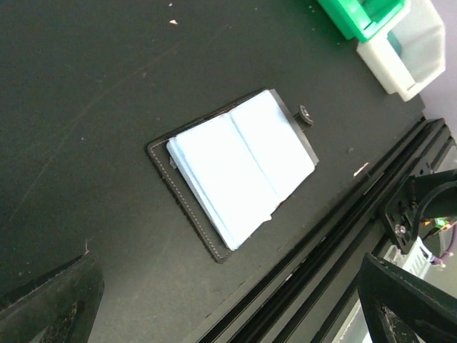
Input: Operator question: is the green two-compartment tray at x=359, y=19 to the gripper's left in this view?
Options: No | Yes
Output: No
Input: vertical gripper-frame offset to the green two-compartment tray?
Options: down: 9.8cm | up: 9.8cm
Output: up: 9.8cm
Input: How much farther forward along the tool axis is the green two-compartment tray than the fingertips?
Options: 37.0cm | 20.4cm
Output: 37.0cm
